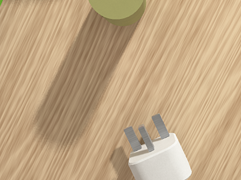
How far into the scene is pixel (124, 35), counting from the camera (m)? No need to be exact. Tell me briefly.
Pixel (124, 35) is at a depth of 0.26 meters.
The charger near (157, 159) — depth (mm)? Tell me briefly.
From the lens, the charger near (157, 159) is about 226 millimeters away.
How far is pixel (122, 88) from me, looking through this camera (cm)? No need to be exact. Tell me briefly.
Relative to the camera, pixel (122, 88) sits at a depth of 27 centimeters.
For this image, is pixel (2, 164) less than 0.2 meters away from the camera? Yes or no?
No
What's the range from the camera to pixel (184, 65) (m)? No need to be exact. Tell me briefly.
The range from the camera to pixel (184, 65) is 0.26 meters.
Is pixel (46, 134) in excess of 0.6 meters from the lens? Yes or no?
No
